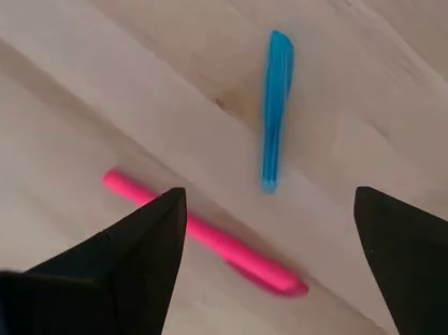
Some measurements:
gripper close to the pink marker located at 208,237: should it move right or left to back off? Right.
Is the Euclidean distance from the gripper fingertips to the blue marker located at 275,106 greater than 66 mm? Yes.
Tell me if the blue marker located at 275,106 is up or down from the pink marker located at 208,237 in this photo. Up.
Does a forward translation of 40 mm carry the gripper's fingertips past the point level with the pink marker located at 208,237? No.
